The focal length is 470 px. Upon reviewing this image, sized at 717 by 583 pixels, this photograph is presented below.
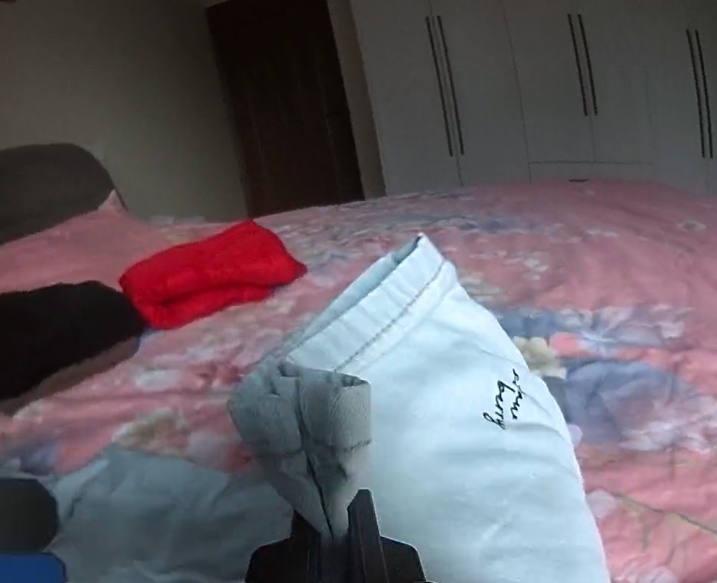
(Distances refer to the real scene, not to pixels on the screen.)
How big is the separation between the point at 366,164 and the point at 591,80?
57.76 inches

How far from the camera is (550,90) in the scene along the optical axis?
2200 millimetres

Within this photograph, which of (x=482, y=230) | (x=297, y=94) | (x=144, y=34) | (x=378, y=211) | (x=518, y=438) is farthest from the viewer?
(x=297, y=94)

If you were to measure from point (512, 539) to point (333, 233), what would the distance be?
3.066 feet

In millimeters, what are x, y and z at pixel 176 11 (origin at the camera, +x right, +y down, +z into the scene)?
(-1201, -2042, 2744)

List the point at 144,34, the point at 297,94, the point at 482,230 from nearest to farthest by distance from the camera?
the point at 482,230 → the point at 144,34 → the point at 297,94

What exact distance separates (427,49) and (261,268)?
2.062 metres

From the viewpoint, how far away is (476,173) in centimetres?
240.0

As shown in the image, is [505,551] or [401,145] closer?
[505,551]

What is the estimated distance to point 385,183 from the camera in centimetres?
247.3

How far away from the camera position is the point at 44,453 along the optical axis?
348 mm

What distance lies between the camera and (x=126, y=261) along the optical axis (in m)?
1.088

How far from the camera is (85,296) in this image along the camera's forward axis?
564mm

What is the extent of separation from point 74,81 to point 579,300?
2.345m

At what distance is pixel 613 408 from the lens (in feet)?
0.986

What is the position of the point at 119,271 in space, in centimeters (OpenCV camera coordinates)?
(-56.5, -6.6, 103.2)

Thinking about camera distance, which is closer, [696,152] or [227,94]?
[696,152]

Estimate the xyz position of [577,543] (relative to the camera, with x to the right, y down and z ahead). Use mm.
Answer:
(72, 76, 124)

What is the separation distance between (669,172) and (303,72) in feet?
8.233

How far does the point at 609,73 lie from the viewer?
2.114 meters

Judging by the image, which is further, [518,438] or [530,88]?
[530,88]

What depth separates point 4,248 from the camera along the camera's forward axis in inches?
35.78

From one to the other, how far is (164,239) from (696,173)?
8.935 ft
